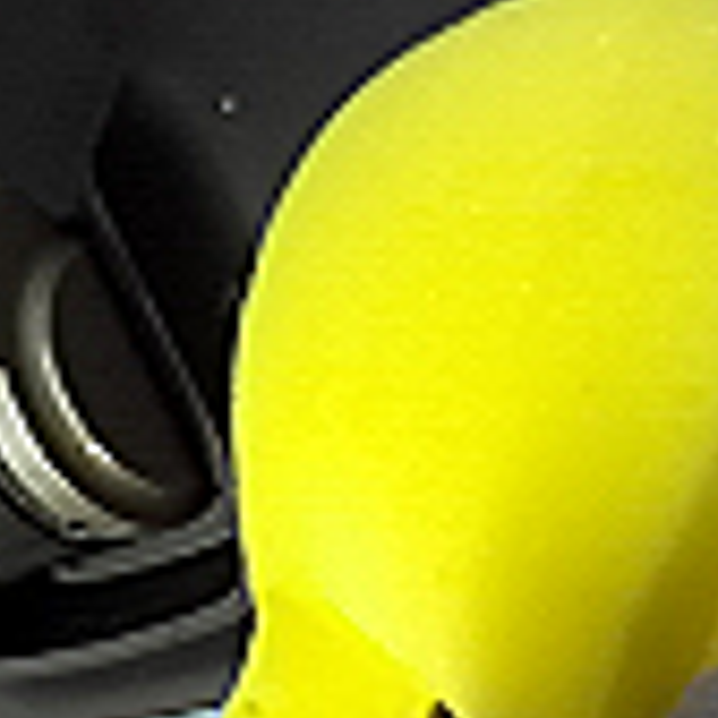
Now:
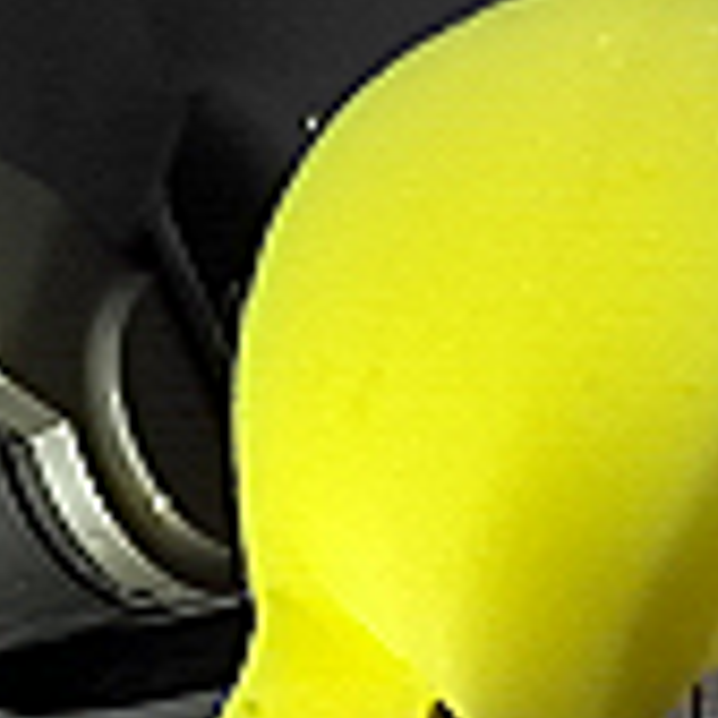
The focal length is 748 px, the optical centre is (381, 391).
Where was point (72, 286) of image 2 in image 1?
[7, 253]
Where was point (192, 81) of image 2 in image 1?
[121, 68]
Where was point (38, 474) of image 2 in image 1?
out of view
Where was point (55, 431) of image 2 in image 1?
out of view
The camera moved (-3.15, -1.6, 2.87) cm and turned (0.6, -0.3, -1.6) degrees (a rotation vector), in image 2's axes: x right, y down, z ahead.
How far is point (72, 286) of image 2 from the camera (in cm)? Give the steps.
In image 1: (7, 253)
Lens distortion: small
Without the rotation = (7, 253) rotated by (-0.6, 0.3, 1.6) degrees = (16, 251)
Parallax in x = 16 - 72 = -56 px
Pixels from centre = 16 - 381 = -365 px
Depth = (focal length × move right - pixels from centre × move ahead) / parallax = (748 × (-3.15) - (-365) × 2.87) / (-56) = (-2356.2 - (-1047.55)) / (-56) = -1308.65 / (-56) = 23.4 cm
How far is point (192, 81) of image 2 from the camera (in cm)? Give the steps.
In image 1: (121, 68)
Lens distortion: small
Without the rotation = (121, 68) rotated by (-0.6, 0.3, 1.6) degrees = (135, 71)
Parallax in x = 135 - 192 = -57 px
Pixels from centre = 135 - 381 = -246 px
Depth = (focal length × move right - pixels from centre × move ahead) / parallax = (748 × (-3.15) - (-246) × 2.87) / (-57) = (-2356.2 - (-706.02)) / (-57) = -1650.18 / (-57) = 29.0 cm
